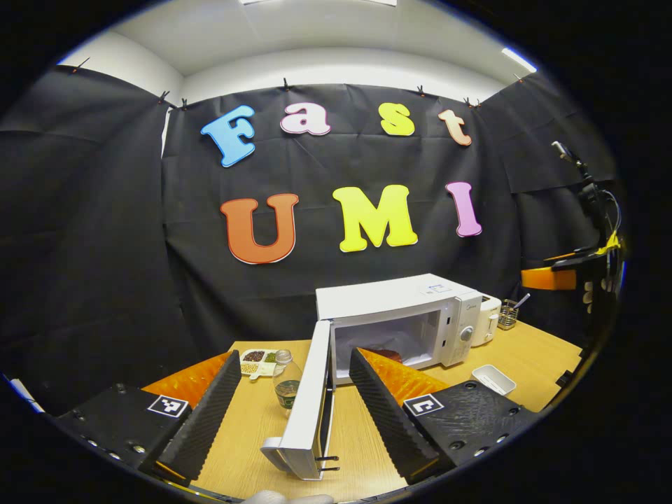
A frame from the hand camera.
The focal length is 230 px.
**Question:** Checking: how far is the spot at [229, 150] from the spot at [290, 317] (millimeters)? Spell it out.
**Answer:** seven hundred eighty-five millimetres

**Question:** Is it the case that the spot at [165, 351] is closer to the camera than the spot at [456, 127]? True or false?
**Answer:** true

**Question:** Is the spot at [382, 270] less than 600 millimetres out from the lens? True or false?
**Answer:** false

**Question:** Looking at this photo, what's the depth of the spot at [151, 394] (millimeters)? Spell it out.
**Answer:** fifty-one millimetres

**Question:** Could you work out the distance between the spot at [456, 127] and the spot at [165, 351] (millimeters)? Spell it out.
**Answer:** one thousand seven hundred fifty-three millimetres

**Question:** Using depth, how far is the spot at [382, 270] from the spot at [151, 394] (millimeters)? Spell it out.
**Answer:** eight hundred sixty millimetres

**Question:** Say the depth of the spot at [288, 105]. [millimeters] Spell it out.
**Answer:** seven hundred seventy-three millimetres

